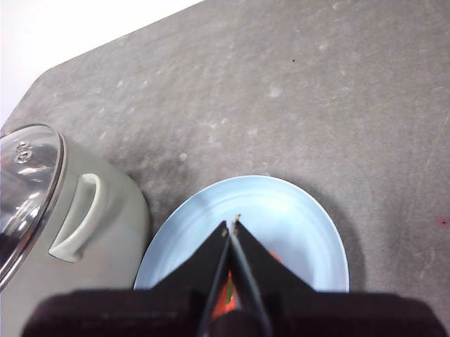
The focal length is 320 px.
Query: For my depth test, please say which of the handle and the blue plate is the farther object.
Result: blue plate
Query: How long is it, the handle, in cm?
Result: 7
